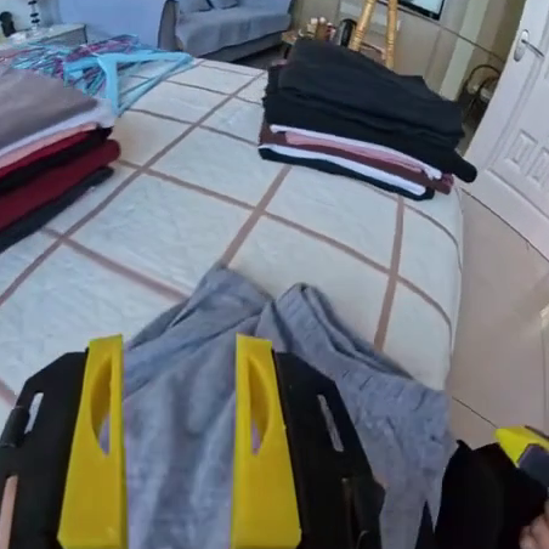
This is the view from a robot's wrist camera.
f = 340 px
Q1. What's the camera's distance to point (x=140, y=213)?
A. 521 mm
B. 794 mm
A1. A. 521 mm

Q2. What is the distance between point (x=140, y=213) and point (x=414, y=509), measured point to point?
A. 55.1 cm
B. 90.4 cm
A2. A. 55.1 cm

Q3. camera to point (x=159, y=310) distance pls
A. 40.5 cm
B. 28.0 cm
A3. A. 40.5 cm

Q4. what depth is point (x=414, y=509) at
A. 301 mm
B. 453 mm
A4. A. 301 mm

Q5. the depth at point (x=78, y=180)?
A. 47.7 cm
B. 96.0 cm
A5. A. 47.7 cm

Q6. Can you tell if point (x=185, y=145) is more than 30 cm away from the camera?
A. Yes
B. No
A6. A. Yes

